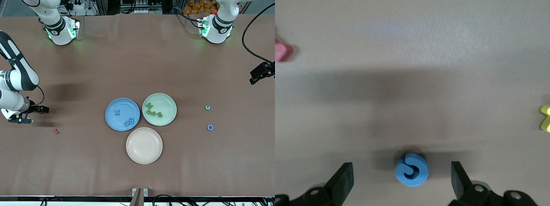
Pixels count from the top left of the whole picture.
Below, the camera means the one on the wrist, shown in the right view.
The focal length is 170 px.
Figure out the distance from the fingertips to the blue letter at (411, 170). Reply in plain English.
Straight-line range from the fingertips to the blue letter at (411, 170): 1 cm.
